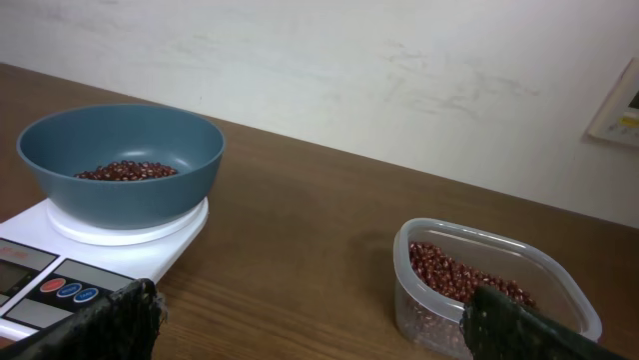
> distance from fingertips to the scale at x=70, y=260?
a) 27.5 centimeters
b) 14.5 centimeters
a
> Is the bowl at x=85, y=138 positioned less than 30 centimeters from the arm's fingertips?
a) Yes
b) No
b
